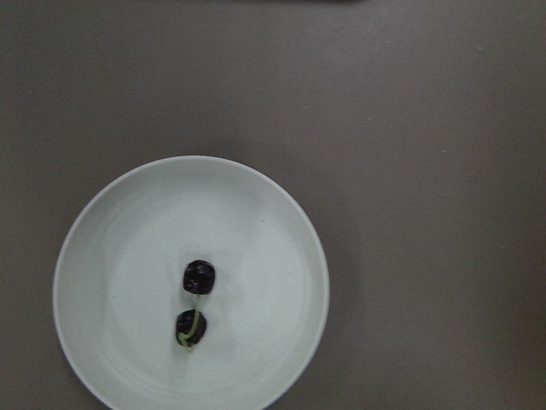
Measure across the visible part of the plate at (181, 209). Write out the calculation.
Real span: about 19.6 cm
Edge pixels: (54, 283), (328, 283)
Apparent span = 328 - 54 = 274 px
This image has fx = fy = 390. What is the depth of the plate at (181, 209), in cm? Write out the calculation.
Depth = focal length * real span / apparent span = 390 * 19.6 / 274 = 27.9 cm
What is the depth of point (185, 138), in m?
0.32
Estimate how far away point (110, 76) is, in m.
0.32
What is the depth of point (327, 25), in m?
0.33
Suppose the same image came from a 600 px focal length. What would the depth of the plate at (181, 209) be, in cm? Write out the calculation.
Depth = focal length * real span / apparent span = 600 * 19.6 / 274 = 42.9 cm
